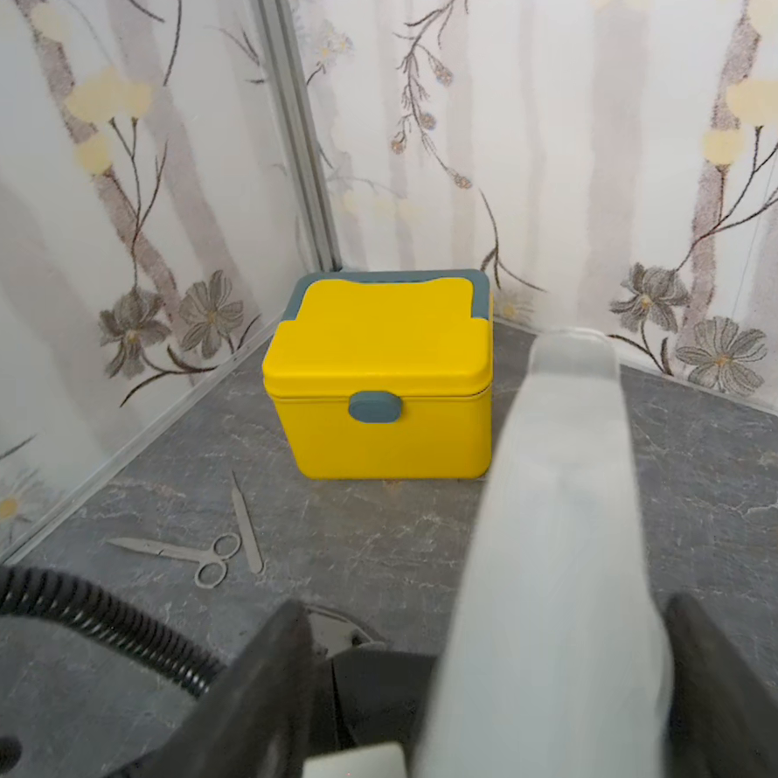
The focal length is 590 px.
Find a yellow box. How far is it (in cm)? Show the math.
Location: (379, 357)
Edges: (264, 376), (491, 373)
Size in pixels = sqrt((491 - 264)^2 + (376 - 373)^2) = 227 px
Actual size ≈ 20.9 cm
Depth = focal length * actual size / size in pixels = 590 * 20.9 / 227 = 54.3 cm
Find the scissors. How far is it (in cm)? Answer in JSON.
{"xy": [146, 546], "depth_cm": 58.6}
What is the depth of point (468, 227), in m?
0.78
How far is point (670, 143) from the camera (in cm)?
60.8
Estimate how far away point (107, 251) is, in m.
0.64
